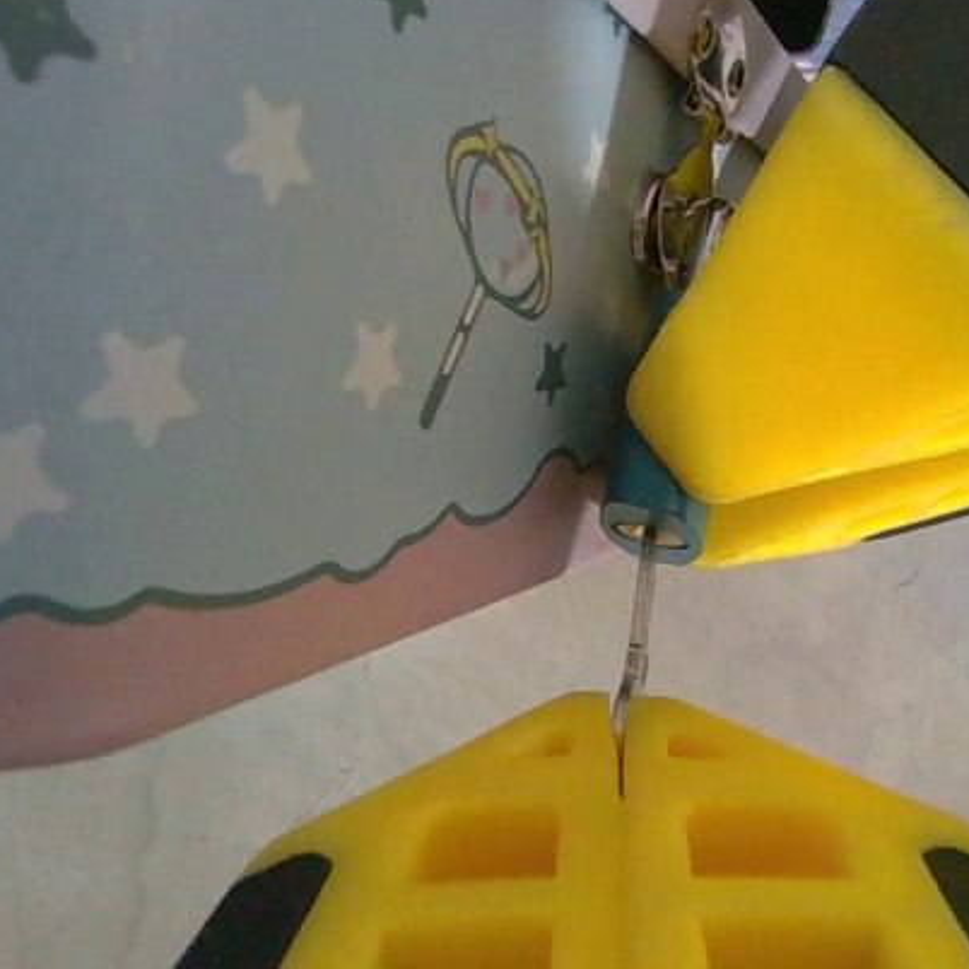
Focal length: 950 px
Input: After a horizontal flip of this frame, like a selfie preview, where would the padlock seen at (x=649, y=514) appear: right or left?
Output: left
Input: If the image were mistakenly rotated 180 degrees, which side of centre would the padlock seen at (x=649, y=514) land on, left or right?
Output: left
